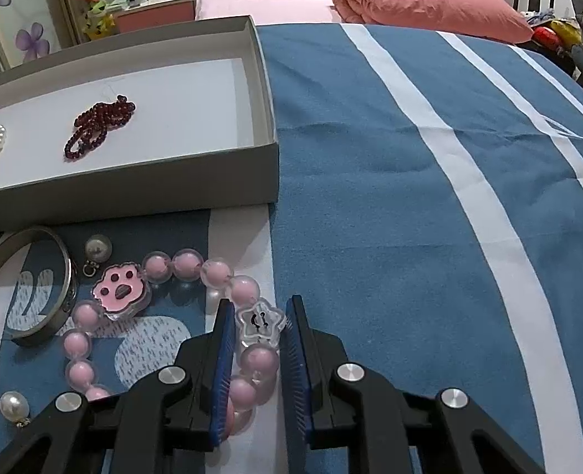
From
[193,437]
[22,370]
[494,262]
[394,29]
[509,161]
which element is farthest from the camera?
[394,29]

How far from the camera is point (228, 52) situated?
269mm

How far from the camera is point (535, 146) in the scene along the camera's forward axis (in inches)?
8.22

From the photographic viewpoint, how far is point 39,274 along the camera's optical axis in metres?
0.14

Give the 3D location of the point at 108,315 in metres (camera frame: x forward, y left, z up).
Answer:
(0.121, 0.073, -0.032)

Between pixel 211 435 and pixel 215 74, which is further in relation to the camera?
pixel 215 74

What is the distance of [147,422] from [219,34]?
30.5 cm

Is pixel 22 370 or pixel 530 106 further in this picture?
pixel 530 106

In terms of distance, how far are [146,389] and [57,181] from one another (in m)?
0.11

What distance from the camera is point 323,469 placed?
0.315 ft

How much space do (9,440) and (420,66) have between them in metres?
0.39

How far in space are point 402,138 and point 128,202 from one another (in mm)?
162

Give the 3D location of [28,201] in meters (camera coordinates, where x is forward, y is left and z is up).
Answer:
(0.131, 0.128, 0.016)

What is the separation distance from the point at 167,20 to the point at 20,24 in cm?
82.4

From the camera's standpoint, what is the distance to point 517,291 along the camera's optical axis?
137 mm

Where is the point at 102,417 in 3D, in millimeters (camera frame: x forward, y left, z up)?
(65, 44, -44)

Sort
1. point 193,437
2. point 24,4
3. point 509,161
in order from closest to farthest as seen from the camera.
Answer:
point 193,437 < point 509,161 < point 24,4

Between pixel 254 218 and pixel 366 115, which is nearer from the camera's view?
pixel 254 218

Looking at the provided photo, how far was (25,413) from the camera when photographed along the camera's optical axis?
91 mm

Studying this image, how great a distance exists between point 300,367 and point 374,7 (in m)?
1.16

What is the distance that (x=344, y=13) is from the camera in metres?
1.17

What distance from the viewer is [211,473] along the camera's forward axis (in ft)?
0.31

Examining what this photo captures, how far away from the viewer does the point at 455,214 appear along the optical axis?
16.4 cm
